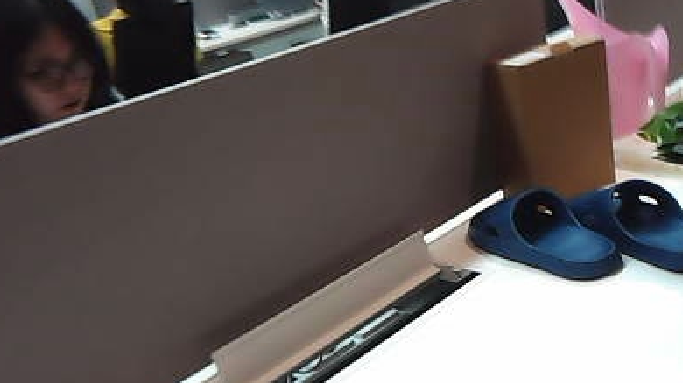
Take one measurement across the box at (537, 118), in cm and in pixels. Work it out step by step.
Real size ~ 18.5 cm
Opposite edges: (495, 122), (607, 114)
Apparent size = sqrt((607 - 495)**2 + (122 - 114)**2) = 112 px
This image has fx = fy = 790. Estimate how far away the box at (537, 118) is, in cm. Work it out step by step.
Distance = focal length * real size / apparent size = 790 * 18.5 / 112 = 130.5 cm
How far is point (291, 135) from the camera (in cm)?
95.1
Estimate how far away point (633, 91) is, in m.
1.43
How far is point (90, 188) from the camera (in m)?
0.78
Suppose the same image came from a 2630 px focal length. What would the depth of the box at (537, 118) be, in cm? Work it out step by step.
Distance = focal length * real size / apparent size = 2630 * 18.5 / 112 = 434.4 cm
